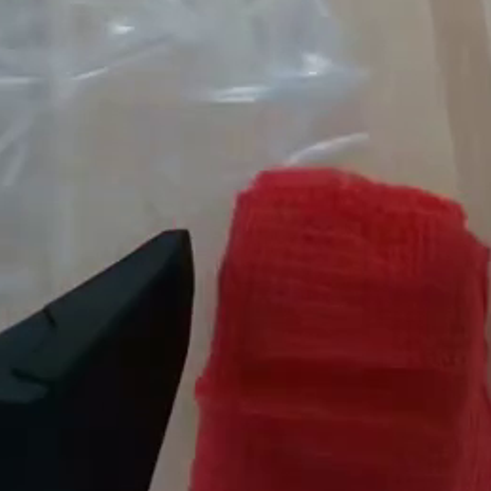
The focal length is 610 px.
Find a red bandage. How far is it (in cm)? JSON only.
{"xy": [345, 399], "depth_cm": 10.0}
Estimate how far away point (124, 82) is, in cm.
14.9
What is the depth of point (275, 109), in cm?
14.3
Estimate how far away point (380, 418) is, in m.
0.099
